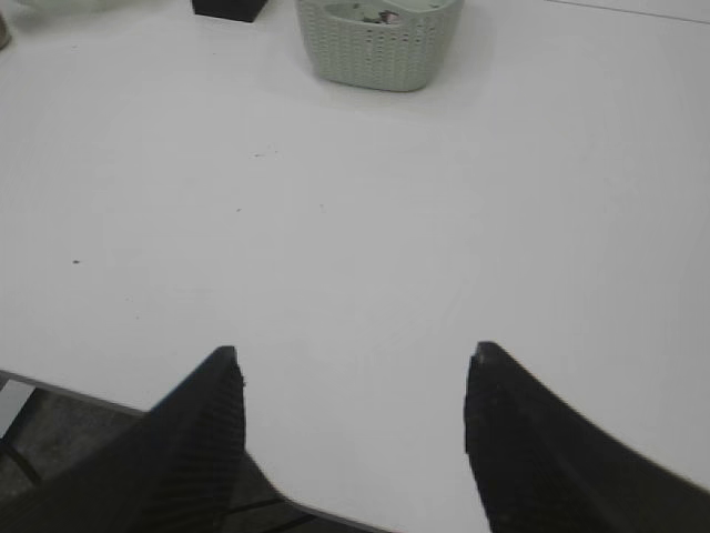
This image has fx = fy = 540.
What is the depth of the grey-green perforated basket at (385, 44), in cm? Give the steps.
Actual size: about 13.2 cm
Edge pixels: (305, 45), (447, 45)
Size in pixels = 447 - 305 = 142 px
Depth = focal length * actual size / size in pixels = 540 * 13.2 / 142 = 50.2 cm
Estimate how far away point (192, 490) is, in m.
0.09
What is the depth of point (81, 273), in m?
0.41
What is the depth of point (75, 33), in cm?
59.6
